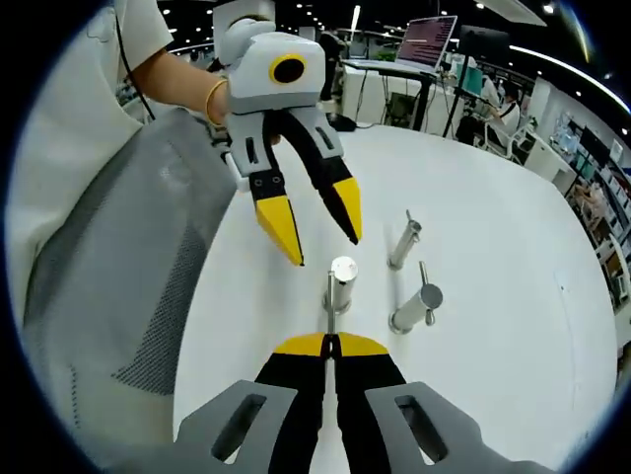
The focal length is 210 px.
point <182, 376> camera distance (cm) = 13.0
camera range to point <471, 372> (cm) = 13.9
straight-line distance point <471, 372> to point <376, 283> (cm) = 14.5
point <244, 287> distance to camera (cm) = 19.4
